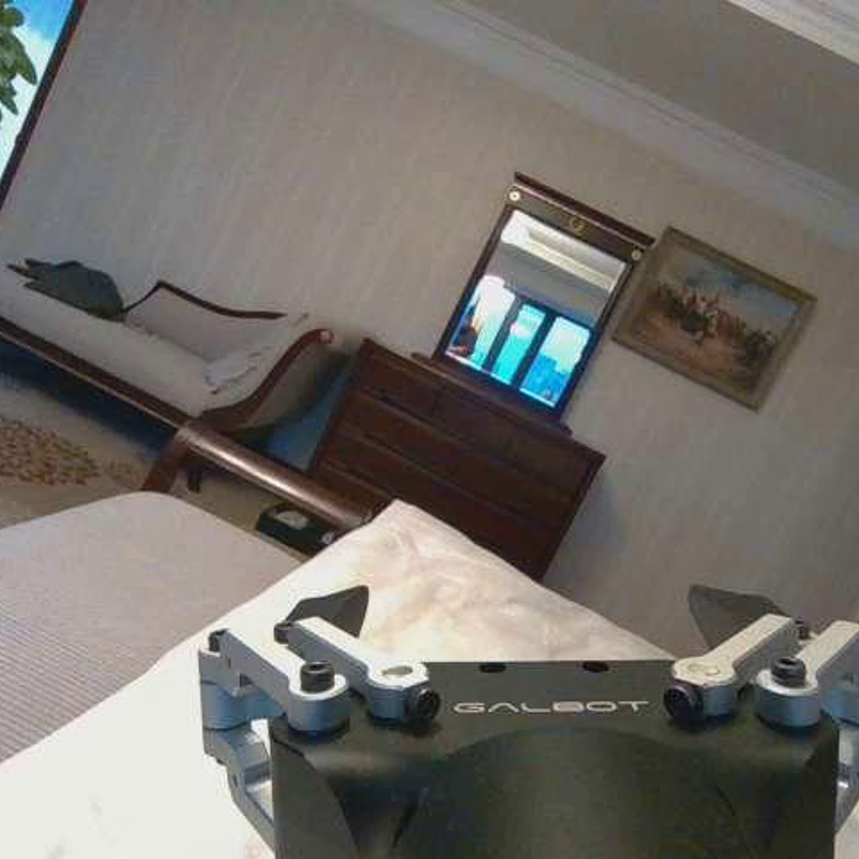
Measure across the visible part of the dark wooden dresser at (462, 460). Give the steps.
True size ≈ 109.8 cm
Edge pixels: (339, 407), (576, 509)
Size in pixels = √((576 - 339)² + (509 - 407)²) = 258 px
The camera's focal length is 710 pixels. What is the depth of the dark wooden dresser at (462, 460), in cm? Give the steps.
Distance from the camera = focal length · true size / size in pixels = 710 · 109.8 / 258 = 302.2 cm
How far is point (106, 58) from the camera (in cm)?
341.2
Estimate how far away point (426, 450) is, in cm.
300.4
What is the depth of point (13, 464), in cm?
227.4
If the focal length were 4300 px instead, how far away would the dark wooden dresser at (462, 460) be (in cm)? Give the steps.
Distance from the camera = focal length · true size / size in pixels = 4300 · 109.8 / 258 = 1830.0 cm
